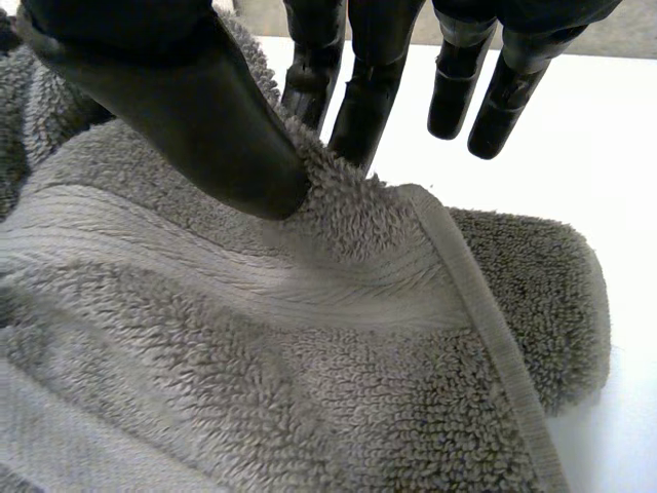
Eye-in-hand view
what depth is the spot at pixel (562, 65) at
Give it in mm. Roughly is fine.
512 millimeters
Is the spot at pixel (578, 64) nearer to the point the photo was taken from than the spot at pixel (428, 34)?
yes
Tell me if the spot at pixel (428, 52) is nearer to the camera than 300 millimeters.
no
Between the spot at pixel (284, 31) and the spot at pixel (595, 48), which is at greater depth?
the spot at pixel (284, 31)
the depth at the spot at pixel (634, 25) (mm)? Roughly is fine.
506 millimeters
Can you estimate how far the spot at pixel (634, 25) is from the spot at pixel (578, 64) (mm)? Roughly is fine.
83 millimeters
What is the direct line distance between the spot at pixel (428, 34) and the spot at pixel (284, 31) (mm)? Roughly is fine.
333 millimeters
